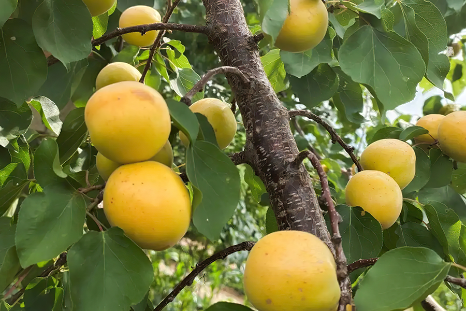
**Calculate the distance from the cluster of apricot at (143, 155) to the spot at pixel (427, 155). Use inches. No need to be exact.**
About 11 inches, straight-line.

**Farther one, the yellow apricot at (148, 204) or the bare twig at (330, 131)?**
The bare twig is farther.

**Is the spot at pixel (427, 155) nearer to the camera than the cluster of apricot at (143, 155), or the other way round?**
The cluster of apricot at (143, 155), I think.

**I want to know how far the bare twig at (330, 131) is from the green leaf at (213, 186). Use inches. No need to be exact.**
Roughly 7 inches.

